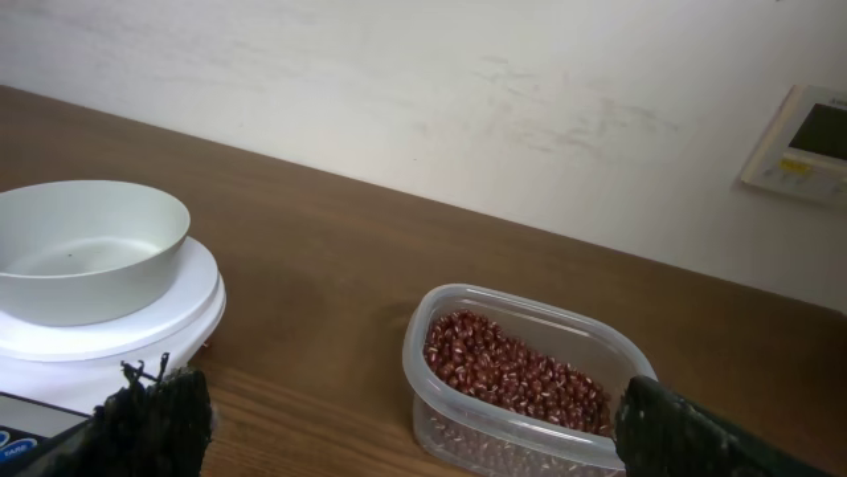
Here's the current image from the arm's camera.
(1) If the robot kept only the right half of the image, would the bowl near [93, 232] still be visible?
Solution: no
(2) Panning which way, left or right, would be sensible if you want the bowl near [93, 232] centred in the shot?
Solution: left
